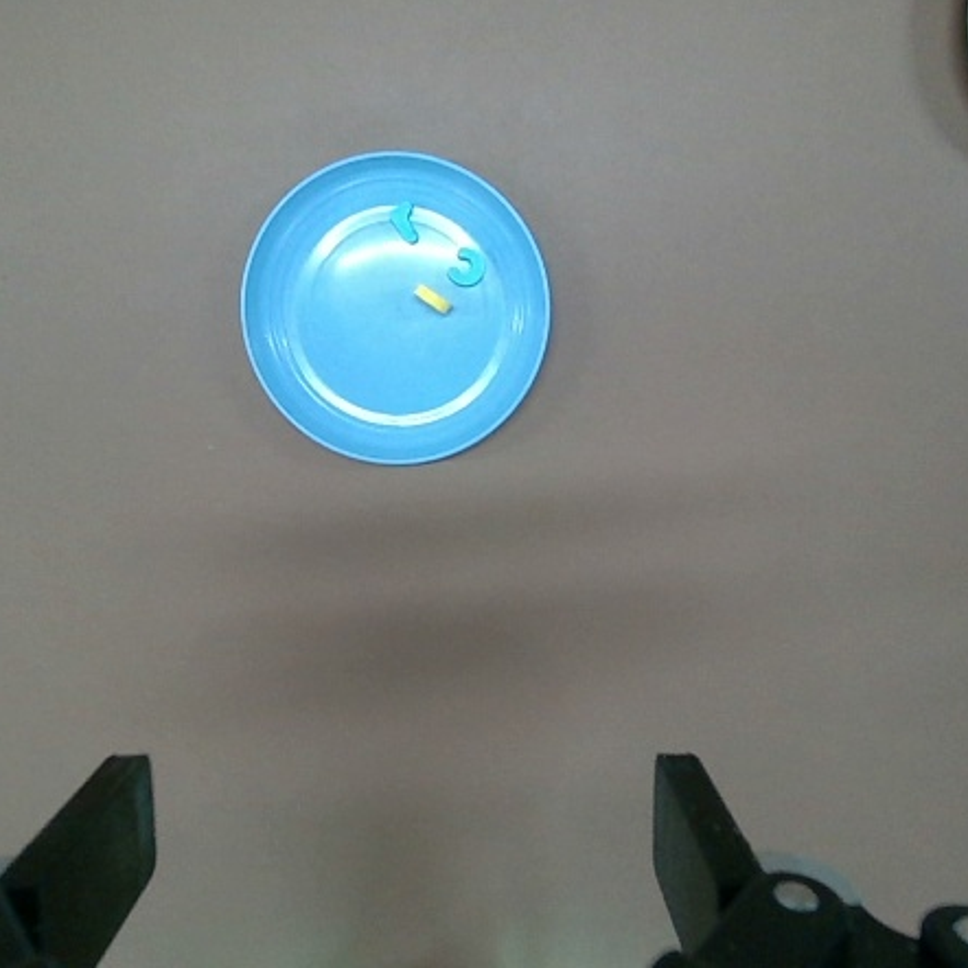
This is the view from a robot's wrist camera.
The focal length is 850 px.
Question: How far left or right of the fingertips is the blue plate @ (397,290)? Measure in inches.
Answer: Left by 1.2 inches.

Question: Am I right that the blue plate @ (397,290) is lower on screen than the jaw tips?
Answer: No.

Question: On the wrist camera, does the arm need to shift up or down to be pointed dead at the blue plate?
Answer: Up.

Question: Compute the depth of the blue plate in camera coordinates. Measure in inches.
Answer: Around 21.9 inches.

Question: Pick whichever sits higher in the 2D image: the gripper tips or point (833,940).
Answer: The gripper tips.

